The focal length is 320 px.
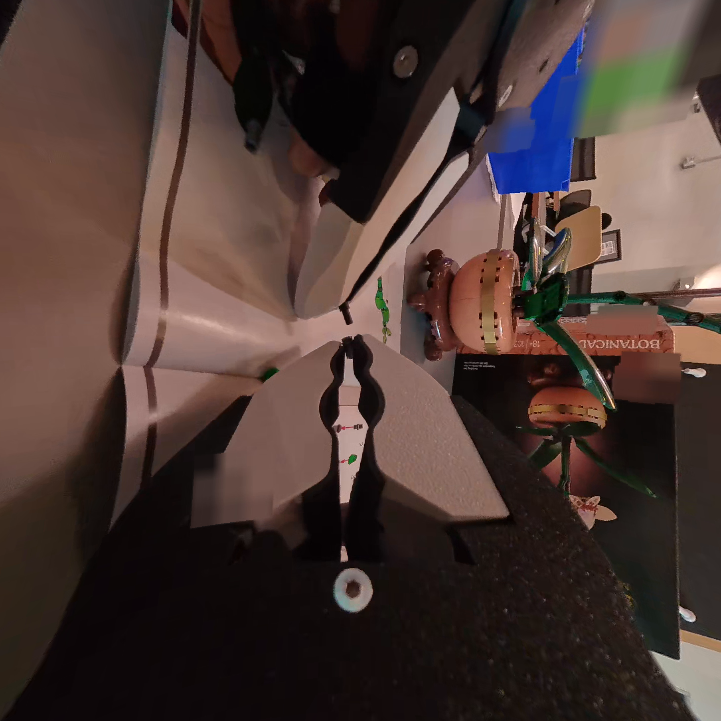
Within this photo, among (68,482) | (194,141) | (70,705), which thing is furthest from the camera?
(194,141)

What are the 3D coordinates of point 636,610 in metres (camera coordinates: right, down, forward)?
(0.221, 0.202, 0.258)

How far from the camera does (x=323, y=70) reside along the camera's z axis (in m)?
0.094

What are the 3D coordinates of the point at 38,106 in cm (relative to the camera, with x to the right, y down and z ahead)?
(-7.4, -5.8, 7.3)

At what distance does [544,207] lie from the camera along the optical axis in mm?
2136

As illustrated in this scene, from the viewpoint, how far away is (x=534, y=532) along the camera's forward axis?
6.1 centimetres

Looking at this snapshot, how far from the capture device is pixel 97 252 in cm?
8.3

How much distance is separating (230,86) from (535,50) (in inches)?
3.89

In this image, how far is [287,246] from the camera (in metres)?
0.141

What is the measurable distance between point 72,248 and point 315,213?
0.329 ft

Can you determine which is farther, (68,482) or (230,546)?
(68,482)

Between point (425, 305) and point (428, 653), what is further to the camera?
point (425, 305)

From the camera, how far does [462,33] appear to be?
0.236 ft

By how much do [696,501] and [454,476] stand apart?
0.464m

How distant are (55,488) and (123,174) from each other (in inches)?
3.29

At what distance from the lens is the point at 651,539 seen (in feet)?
0.868

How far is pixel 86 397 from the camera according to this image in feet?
0.268

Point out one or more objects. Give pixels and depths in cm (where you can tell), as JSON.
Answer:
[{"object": "brick-built flower pot", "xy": [482, 302], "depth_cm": 23.1}, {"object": "dark product box", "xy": [573, 461], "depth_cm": 30.4}, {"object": "small green stud", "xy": [269, 374]}]
